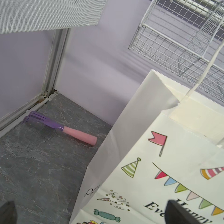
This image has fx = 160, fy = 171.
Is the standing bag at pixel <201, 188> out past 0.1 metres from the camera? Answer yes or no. Yes
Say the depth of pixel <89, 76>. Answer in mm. Roughly 550 millimetres from the viewpoint.
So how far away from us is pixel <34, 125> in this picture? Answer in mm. 408 millimetres.
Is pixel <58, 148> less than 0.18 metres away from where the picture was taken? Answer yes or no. No
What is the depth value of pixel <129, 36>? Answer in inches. 18.3 inches, roughly.
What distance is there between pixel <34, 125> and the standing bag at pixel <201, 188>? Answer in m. approx 0.385 metres
